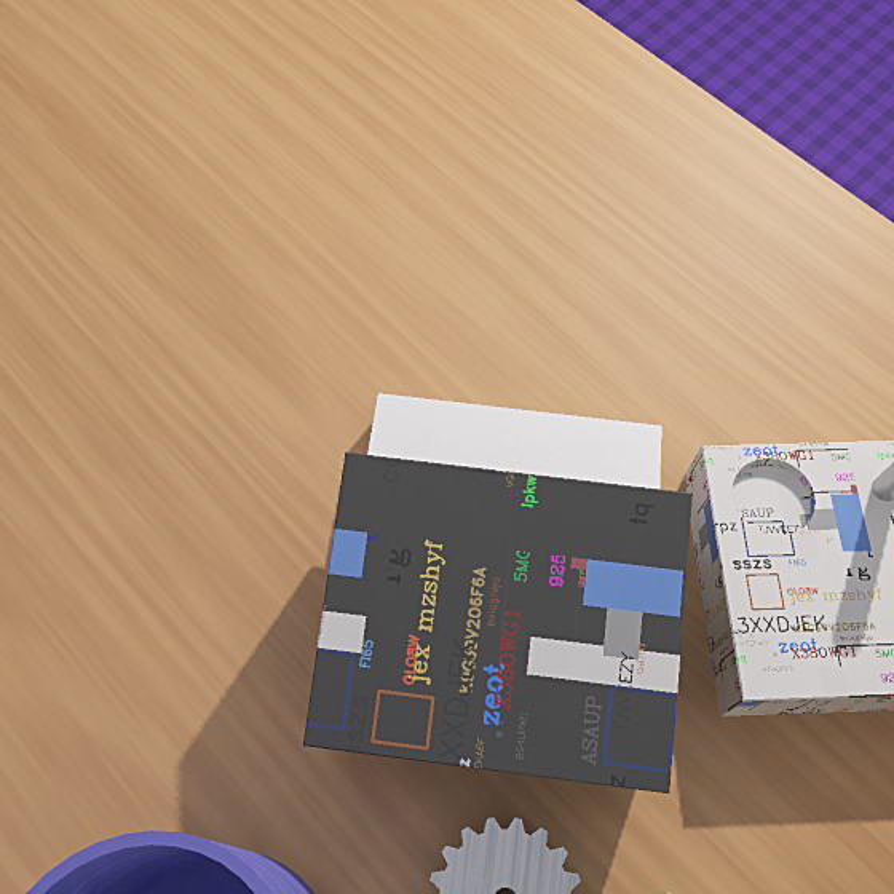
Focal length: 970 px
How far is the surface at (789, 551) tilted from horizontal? Approx. 0°.
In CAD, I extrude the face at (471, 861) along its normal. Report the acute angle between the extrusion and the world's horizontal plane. Approx. 90°.
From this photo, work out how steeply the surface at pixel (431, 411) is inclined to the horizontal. Approx. 0°.
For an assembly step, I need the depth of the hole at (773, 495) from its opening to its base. Approx. 0.2 inches.
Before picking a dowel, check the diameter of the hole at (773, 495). Approx. 1.1 inches.
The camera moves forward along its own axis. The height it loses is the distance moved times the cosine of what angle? Approx. 25°.
